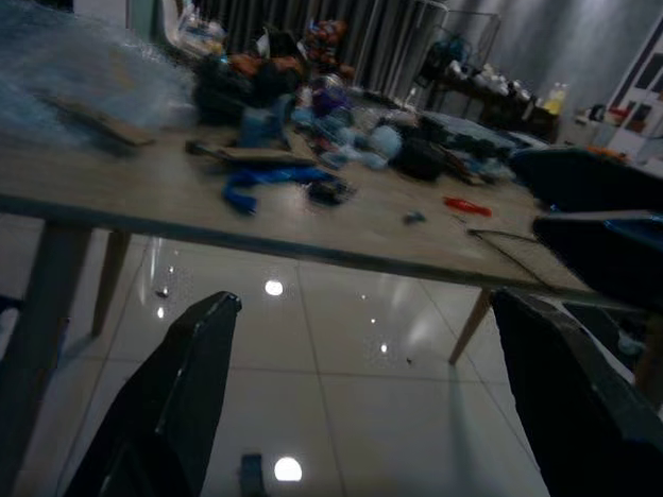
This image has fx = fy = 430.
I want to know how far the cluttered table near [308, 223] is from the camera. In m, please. 0.419 metres
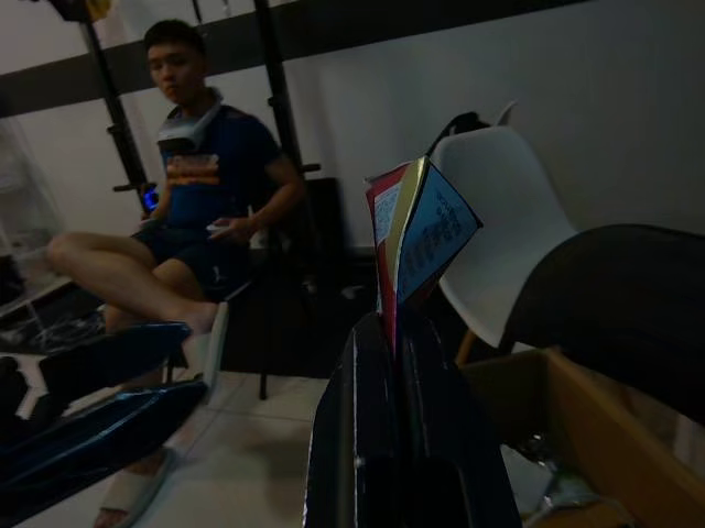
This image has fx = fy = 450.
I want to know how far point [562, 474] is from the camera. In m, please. 0.498 metres
